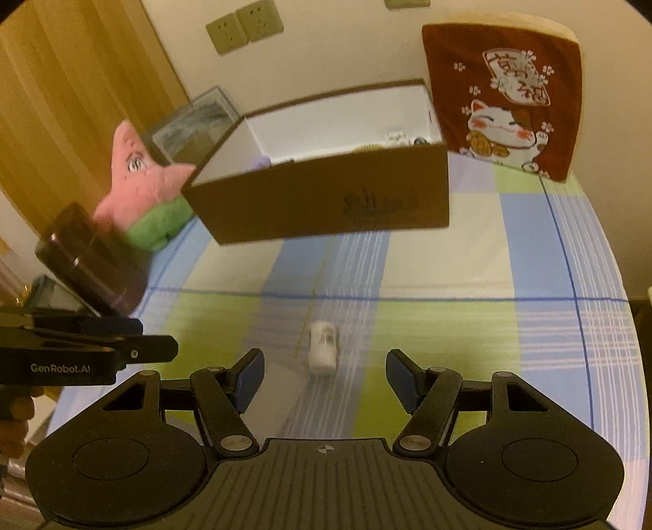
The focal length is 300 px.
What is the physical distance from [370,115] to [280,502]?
55.8cm

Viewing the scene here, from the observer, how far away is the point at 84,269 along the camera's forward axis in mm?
348

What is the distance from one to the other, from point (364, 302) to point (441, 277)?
0.293 feet

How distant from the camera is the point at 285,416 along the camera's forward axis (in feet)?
0.897

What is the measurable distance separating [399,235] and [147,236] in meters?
0.422

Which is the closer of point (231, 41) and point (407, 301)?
point (407, 301)

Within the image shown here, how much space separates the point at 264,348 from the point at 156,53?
28.68 inches

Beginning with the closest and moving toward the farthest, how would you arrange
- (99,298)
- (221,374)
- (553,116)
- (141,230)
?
(221,374) < (553,116) < (99,298) < (141,230)

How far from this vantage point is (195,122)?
579mm

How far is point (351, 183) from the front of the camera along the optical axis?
0.327 metres

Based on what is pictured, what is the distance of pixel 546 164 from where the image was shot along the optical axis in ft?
1.102

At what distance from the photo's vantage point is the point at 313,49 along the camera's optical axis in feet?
1.631

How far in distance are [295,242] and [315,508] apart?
0.391 metres

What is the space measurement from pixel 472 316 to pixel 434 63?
0.361 m

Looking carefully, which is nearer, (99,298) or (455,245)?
(455,245)

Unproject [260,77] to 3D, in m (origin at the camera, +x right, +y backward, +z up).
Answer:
(-0.150, -0.570, 0.466)

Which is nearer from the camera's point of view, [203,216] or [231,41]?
[203,216]

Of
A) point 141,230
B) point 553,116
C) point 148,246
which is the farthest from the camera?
point 148,246

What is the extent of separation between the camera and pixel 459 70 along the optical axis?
0.325 metres

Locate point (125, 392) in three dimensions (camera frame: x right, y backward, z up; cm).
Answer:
(-5.8, -7.0, -3.2)

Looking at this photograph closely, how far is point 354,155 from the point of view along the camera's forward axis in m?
0.296

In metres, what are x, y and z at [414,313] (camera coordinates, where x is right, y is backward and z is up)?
(0.091, -0.303, -0.032)

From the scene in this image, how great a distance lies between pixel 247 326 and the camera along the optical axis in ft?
1.167
